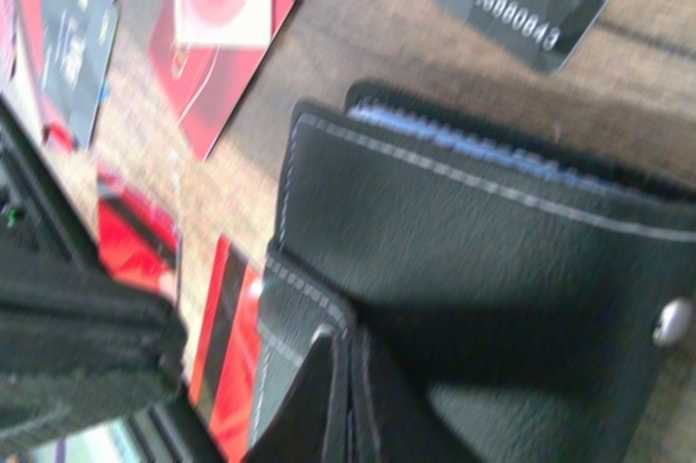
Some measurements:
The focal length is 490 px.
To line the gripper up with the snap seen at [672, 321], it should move 4.4 centimeters to the right and 2.6 centimeters up.
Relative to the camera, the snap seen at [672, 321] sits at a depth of 6.7 centimeters.
